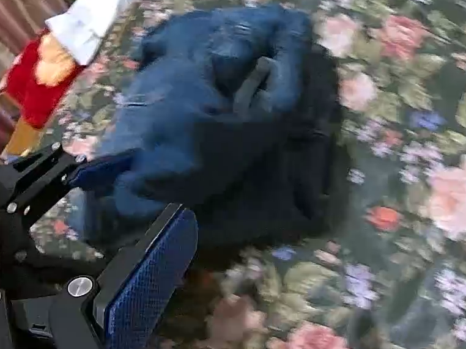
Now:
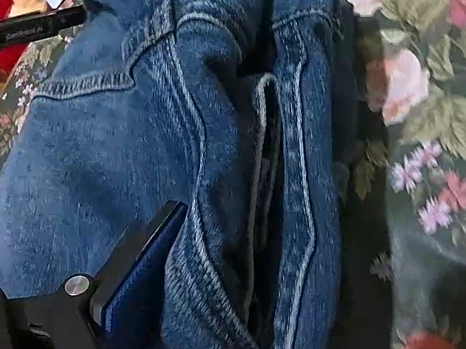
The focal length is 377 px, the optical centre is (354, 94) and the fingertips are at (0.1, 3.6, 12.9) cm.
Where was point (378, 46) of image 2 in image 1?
[345, 72]
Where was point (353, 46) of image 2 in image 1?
[330, 72]
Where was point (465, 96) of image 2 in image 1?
[393, 91]
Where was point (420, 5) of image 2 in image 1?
[368, 48]
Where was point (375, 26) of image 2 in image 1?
[342, 61]
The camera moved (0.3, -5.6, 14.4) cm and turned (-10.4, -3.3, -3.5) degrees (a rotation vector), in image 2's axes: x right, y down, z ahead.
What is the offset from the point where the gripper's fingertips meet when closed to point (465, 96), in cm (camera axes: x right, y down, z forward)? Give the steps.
In image 1: (393, 91)
Lens distortion: small
With the camera's turn undone = (393, 91) rotated by (10.4, 3.3, 3.5) degrees = (418, 25)
Parallax in y = 25 − 96 = -71 px
Pixels from centre = 25 − 94 = -69 px
Depth = (focal length × move down − pixels from centre × move ahead) / parallax = (377 × (-5.6) − (-69) × 14.4) / (-71) = (-2111.2 − (-993.6)) / (-71) = -1117.6 / (-71) = 15.7 cm
Right of the camera = (x − centre x) × depth / focal length = (465 − 354) × 15.7 / 377 = 4.6 cm
Down from the camera = (y − centre y) × depth / focal length = (96 − 94) × 15.7 / 377 = 0.1 cm
Offset = (right, down, depth) − fingertips = (4.6, 0.1, 15.7) − (0.1, 3.6, 12.9) = (4.5, -3.5, 2.8) cm
Between the fingers? no
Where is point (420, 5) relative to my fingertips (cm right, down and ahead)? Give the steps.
In image 1: (368, 48)
Lens distortion: too large to triangulate
Depth by eye ≈ 18.8 cm
Right of the camera = (x − centre x) × depth / focal length = (420 − 354) × 18.8 / 377 = 3.3 cm
Down from the camera = (y − centre y) × depth / focal length = (5 − 94) × 18.8 / 377 = -4.4 cm
Offset = (right, down, depth) − fingertips = (3.3, -4.4, 18.8) − (0.1, 3.6, 12.9) = (3.2, -8.0, 5.9) cm
Between the fingers? no
